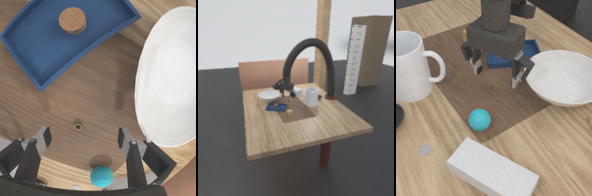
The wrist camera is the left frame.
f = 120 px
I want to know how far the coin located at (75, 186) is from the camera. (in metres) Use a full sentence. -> In camera coordinates, the coin located at (75, 186) has a depth of 0.215 metres.
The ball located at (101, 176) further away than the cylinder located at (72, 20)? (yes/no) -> yes
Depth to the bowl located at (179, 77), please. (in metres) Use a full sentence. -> The estimated depth of the bowl located at (179, 77) from the camera is 0.129 metres.
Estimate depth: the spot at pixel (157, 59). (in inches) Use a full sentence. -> The distance between the lens and the spot at pixel (157, 59) is 4.6 inches.
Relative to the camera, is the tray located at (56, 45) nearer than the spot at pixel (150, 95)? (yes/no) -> yes
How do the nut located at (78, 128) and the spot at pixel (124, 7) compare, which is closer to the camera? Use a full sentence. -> Of the spot at pixel (124, 7) and the nut located at (78, 128), the one nearer the lens is the spot at pixel (124, 7).
